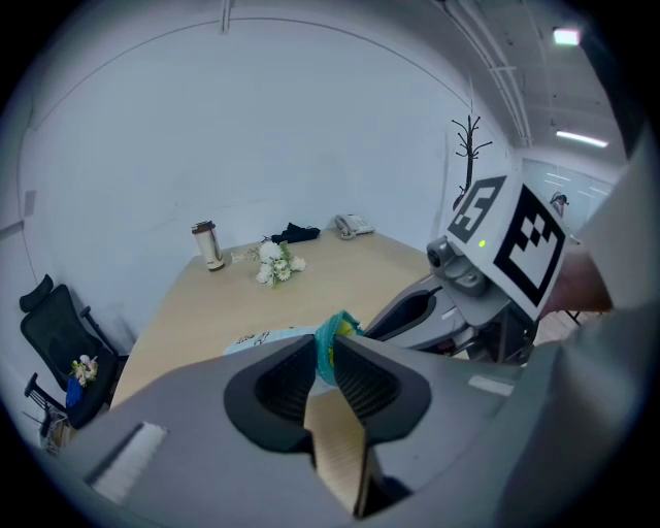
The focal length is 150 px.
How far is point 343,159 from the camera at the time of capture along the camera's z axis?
81.8cm

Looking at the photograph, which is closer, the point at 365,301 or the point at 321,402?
the point at 321,402

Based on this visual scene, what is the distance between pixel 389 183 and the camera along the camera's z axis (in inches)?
39.63

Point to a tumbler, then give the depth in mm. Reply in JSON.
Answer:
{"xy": [207, 244], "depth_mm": 477}

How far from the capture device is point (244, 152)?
610 millimetres

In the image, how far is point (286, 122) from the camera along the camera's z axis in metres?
0.619

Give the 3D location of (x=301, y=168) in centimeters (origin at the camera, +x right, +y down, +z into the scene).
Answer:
(-14.4, -50.0, 75.3)

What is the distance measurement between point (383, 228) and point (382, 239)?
1.445 ft

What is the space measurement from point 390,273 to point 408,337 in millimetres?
388

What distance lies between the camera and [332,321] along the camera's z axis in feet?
0.422

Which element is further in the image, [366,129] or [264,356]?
[366,129]

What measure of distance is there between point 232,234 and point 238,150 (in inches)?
16.92

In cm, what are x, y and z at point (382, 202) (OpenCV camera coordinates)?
(38.4, -42.7, 104.5)

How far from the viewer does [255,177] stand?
682 millimetres

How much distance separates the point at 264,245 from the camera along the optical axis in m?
0.440

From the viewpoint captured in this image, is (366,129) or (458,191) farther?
(458,191)

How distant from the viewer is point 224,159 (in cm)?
58.3

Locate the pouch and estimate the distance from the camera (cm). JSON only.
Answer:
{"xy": [325, 348], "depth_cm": 10.8}

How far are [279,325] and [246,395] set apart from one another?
0.292m
